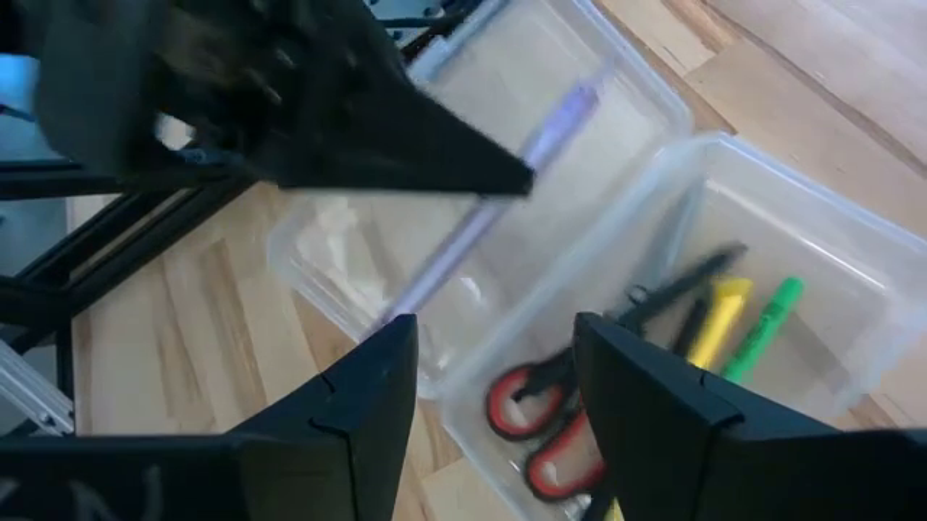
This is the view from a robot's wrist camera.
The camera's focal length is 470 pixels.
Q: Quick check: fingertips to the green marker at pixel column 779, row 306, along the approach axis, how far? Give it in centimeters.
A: 12
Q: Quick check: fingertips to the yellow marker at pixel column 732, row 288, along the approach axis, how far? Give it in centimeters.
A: 13
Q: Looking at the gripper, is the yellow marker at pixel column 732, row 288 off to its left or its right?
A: right
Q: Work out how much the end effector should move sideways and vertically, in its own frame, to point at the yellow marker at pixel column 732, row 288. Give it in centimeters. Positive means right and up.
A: [13, -4]
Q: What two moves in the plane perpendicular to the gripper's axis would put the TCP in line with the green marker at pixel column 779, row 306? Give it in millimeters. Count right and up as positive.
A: [150, -48]
